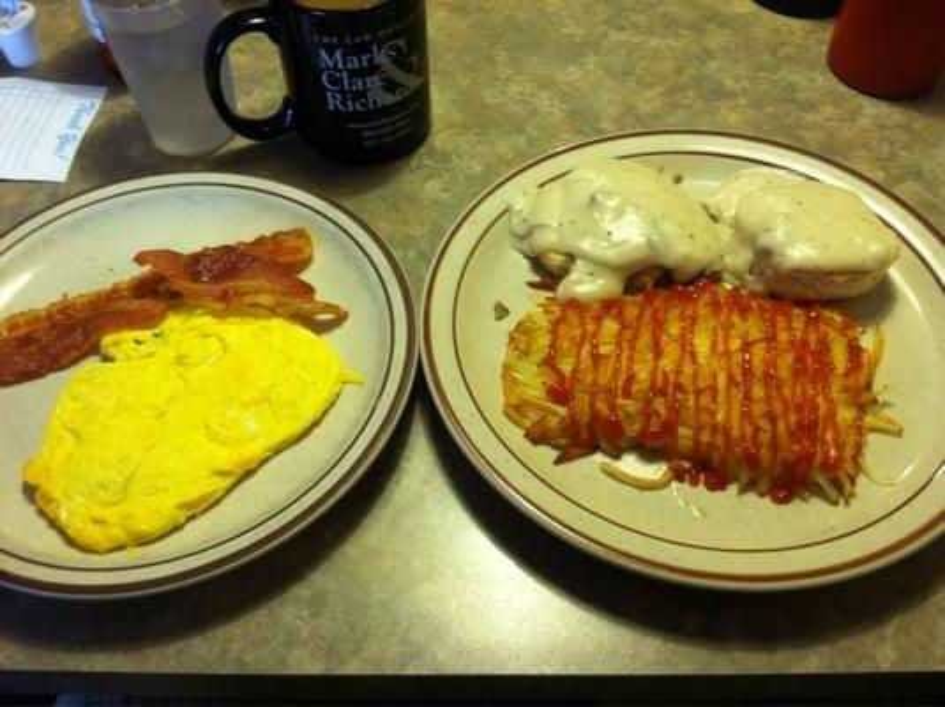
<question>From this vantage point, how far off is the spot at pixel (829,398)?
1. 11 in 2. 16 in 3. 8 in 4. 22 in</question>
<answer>4</answer>
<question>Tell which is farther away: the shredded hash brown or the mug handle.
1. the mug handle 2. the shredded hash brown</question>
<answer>1</answer>
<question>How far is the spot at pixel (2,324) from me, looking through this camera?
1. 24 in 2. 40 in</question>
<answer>1</answer>
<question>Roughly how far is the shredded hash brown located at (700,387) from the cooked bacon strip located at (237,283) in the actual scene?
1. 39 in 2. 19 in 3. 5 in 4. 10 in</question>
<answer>4</answer>
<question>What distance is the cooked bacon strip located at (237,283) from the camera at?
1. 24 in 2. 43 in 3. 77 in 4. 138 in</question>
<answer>1</answer>
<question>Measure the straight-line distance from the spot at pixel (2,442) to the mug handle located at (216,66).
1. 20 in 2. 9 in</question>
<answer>2</answer>
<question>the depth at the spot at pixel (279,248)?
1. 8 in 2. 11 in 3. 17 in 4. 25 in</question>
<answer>4</answer>
